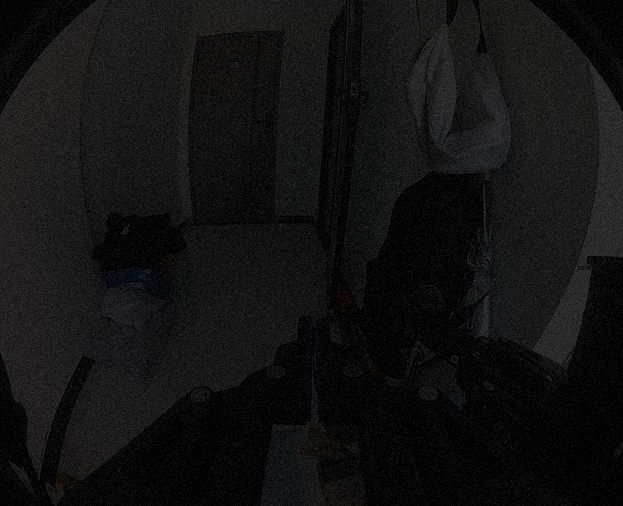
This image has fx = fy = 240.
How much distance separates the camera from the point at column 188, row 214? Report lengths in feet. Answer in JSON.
{"value_ft": 7.0}

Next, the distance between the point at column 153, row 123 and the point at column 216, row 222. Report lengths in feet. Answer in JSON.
{"value_ft": 4.0}

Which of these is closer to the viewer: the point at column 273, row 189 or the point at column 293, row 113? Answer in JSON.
{"value": "point at column 293, row 113"}

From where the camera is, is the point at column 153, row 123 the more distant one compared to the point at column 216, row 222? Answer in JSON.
{"value": false}

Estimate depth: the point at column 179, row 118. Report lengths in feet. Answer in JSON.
{"value_ft": 5.4}

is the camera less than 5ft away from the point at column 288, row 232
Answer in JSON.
{"value": false}

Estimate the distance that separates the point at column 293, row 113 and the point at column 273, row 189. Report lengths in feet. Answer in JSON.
{"value_ft": 2.5}

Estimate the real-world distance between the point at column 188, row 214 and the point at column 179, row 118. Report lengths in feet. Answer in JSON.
{"value_ft": 3.2}

